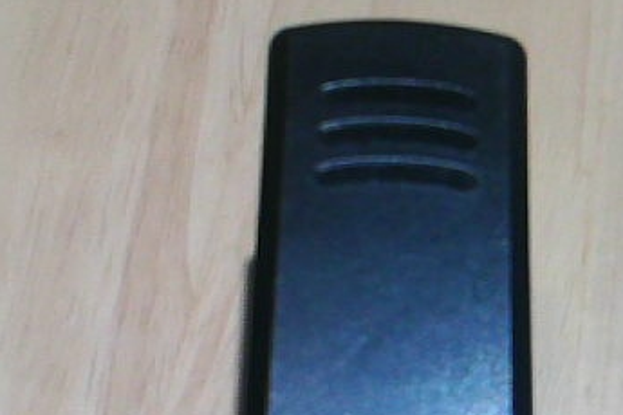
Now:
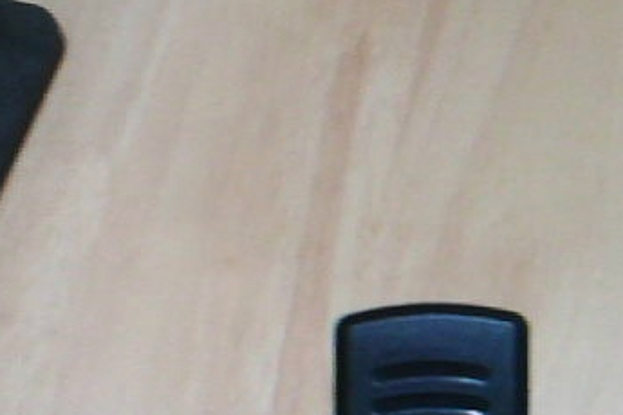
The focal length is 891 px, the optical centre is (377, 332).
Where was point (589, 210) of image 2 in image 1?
hidden
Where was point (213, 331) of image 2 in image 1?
[35, 222]
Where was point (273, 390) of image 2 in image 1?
[115, 298]
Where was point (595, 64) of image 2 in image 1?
out of view
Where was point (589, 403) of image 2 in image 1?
hidden
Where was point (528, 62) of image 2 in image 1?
out of view
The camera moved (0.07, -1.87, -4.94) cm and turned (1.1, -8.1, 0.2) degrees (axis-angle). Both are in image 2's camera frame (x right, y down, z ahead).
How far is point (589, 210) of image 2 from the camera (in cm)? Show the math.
Same point in image 1: hidden, so can't triangulate
Depth ≈ 24.8 cm
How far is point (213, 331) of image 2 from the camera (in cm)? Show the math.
Same point in image 1: (35, 222)
Lens distortion: small
With the camera's turn undone = (35, 222) rotated by (-1.1, 8.1, -0.2) degrees = (173, 245)
Parallax in y = 245 - 331 = -86 px
Pixels from centre = 245 - 332 = -87 px
Depth = (focal length × move down - pixels from centre × move ahead) / parallax = (891 × (-1.87) - (-87) × (-4.94)) / (-86) = (-1666.17 - 429.78) / (-86) = -2095.95 / (-86) = 24.4 cm
